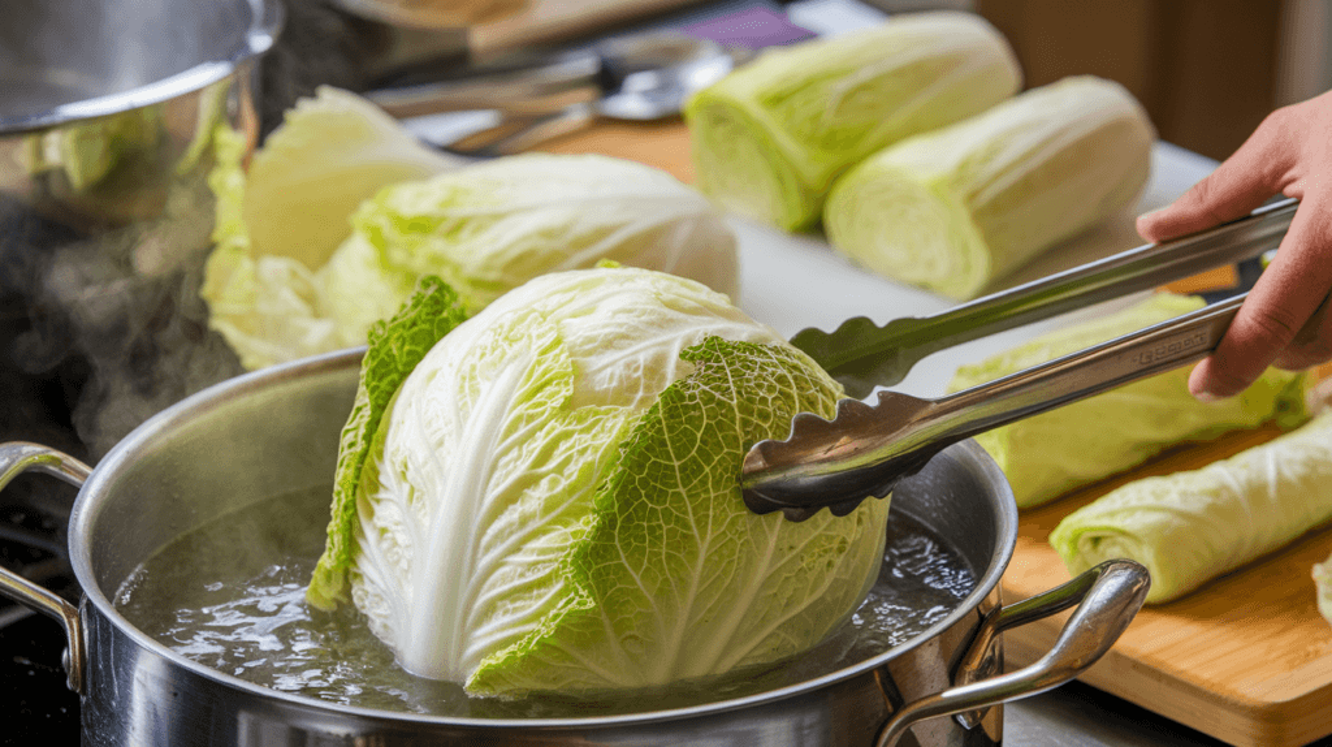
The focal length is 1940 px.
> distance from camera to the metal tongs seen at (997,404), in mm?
565 millimetres.
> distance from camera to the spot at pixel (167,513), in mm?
656 millimetres.
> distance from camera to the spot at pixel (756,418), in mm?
571 millimetres.
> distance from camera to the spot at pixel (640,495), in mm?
554 millimetres.
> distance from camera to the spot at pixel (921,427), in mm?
556 millimetres.
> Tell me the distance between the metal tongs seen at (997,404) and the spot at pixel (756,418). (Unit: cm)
Close to 7.0 centimetres.
